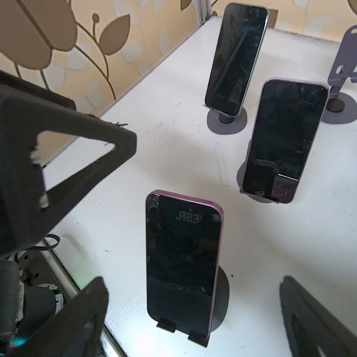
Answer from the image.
What's the along-axis gap between the gripper tips and the purple-cased phone at pixel [182, 262]? Roughly is fine.
Approximately 0.07 metres.

What is the current distance between the fingertips and the dark round-based phone stand at pixel [222, 297]? Roughly is fine.
Something like 0.21 metres.

